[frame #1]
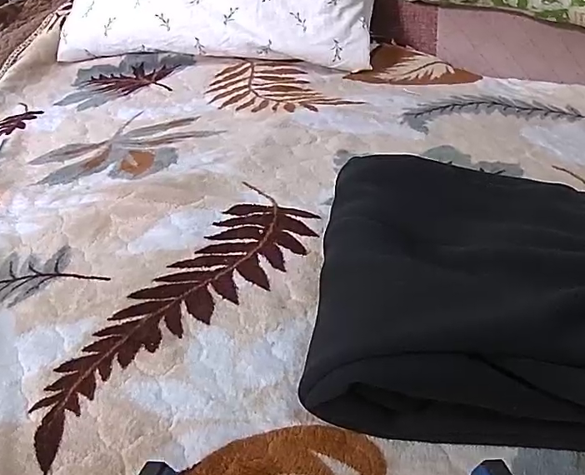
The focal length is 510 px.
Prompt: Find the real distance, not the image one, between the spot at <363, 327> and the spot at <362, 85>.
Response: 41.5cm

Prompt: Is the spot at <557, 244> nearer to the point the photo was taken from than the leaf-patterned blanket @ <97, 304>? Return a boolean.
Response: True

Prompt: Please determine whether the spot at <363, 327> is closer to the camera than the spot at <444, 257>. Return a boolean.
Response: True

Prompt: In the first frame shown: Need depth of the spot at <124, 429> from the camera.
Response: 20.2cm

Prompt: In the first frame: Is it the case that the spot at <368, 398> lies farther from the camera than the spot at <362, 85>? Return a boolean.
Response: False

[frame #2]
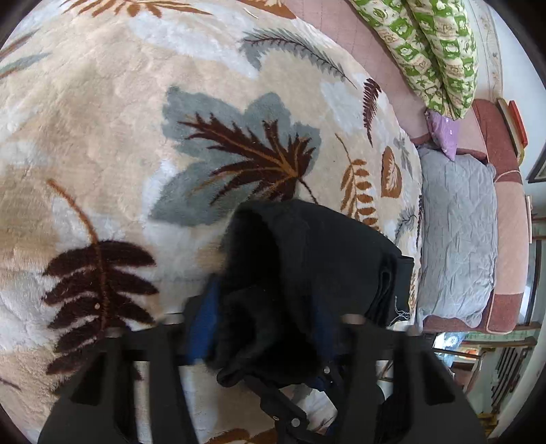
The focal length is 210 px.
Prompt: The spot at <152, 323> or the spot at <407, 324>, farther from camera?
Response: The spot at <407, 324>

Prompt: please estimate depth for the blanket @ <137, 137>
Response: 9.3cm

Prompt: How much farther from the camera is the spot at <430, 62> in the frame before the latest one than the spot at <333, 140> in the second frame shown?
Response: 38.5cm

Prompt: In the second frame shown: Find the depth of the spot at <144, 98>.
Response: 9.4cm

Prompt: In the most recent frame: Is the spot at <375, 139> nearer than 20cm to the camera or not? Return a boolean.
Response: False

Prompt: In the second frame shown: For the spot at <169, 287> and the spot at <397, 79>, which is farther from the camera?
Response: The spot at <397, 79>

